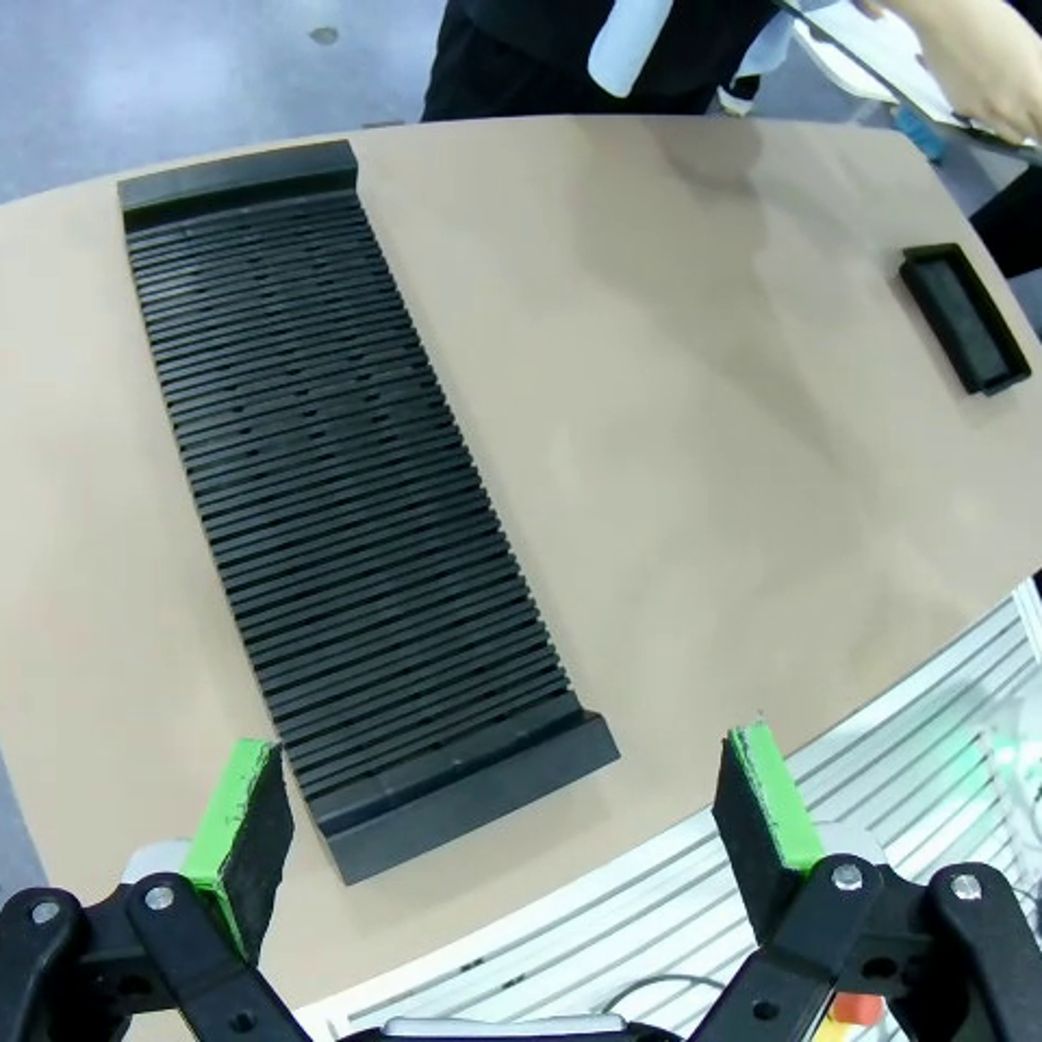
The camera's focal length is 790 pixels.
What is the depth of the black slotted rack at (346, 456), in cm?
50.7
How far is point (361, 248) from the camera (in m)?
0.538
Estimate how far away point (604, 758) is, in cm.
45.0
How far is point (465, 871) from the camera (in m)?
0.448
